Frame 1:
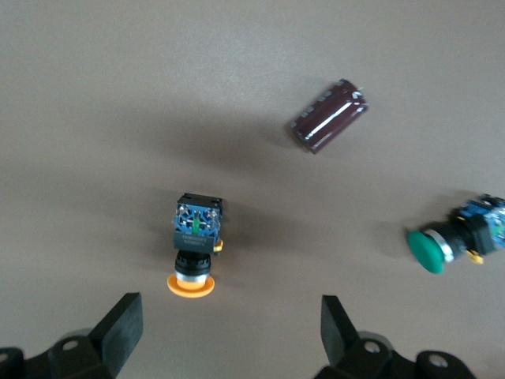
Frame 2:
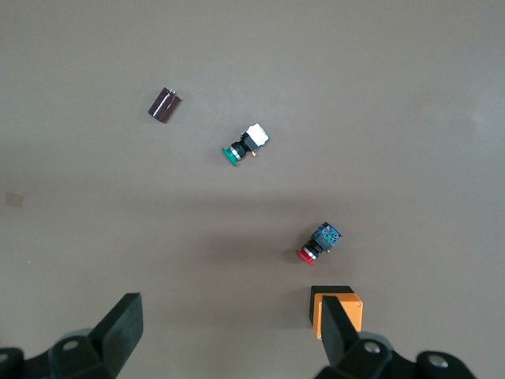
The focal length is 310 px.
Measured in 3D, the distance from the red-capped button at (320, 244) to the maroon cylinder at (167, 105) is 355 millimeters.
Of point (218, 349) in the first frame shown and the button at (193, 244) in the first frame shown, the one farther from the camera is point (218, 349) in the first frame shown.
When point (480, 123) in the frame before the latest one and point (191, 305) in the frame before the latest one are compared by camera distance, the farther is point (191, 305) in the frame before the latest one.
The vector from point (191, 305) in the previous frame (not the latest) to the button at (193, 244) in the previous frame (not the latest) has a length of 82 millimeters.
